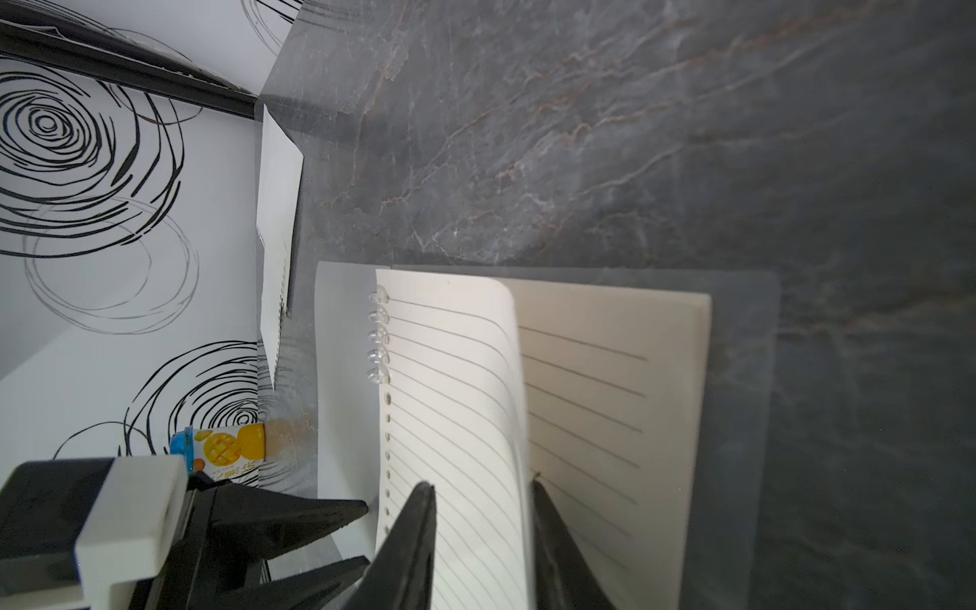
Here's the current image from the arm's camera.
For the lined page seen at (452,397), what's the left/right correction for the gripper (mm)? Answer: 11 millimetres left.
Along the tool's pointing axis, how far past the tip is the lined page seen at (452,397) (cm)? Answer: 4.6 centimetres.
